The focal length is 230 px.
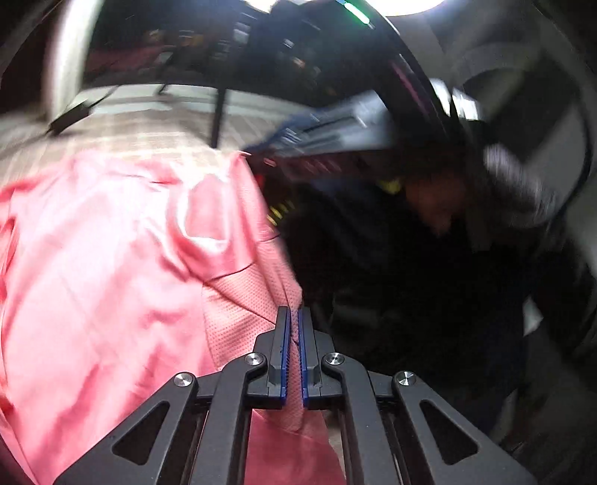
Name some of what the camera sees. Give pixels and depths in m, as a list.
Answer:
- pink shirt [112, 261]: 0.116 m

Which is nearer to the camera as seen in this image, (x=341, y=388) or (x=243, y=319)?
(x=341, y=388)

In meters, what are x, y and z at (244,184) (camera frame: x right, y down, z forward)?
(-0.040, -0.051, 0.167)

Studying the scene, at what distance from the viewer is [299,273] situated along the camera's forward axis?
15.9cm

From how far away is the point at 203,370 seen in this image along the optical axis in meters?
0.112

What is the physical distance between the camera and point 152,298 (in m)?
0.121

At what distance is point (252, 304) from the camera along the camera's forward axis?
141 millimetres

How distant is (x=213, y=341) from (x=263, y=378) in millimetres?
62

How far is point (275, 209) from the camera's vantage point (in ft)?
0.543

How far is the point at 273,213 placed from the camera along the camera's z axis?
0.543 feet

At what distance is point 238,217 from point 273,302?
0.066 metres

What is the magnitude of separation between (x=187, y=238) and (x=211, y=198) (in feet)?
0.139

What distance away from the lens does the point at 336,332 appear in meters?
0.148

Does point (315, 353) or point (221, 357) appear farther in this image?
point (221, 357)

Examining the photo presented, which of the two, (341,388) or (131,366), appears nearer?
(341,388)

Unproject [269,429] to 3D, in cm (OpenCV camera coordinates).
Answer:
(-1.7, 10.9, 10.9)

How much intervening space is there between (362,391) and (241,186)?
15.6 centimetres

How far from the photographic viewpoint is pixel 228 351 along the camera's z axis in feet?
0.403
